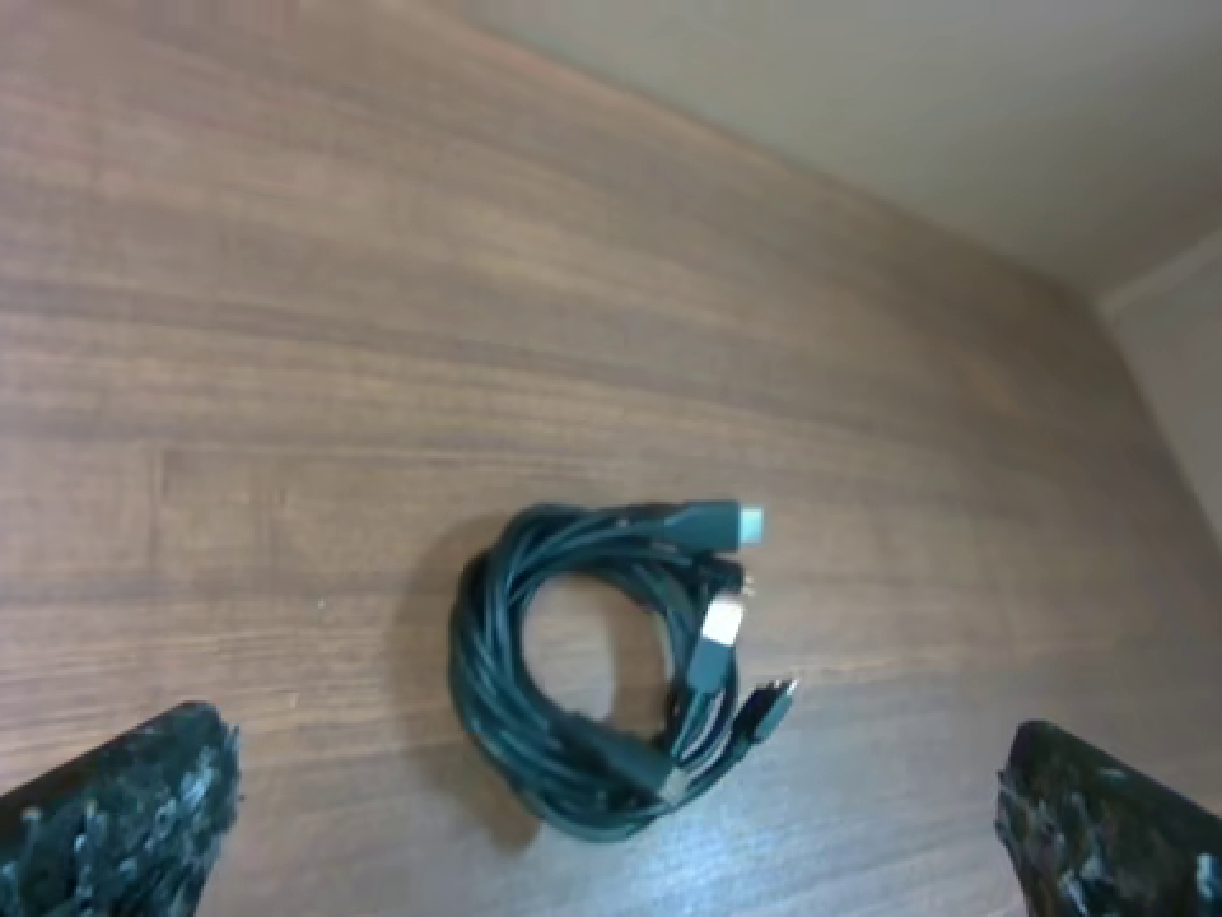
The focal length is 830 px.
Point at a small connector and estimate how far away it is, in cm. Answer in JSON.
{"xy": [770, 701], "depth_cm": 29.0}
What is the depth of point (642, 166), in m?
0.503
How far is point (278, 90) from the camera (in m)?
0.359
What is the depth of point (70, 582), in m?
0.233
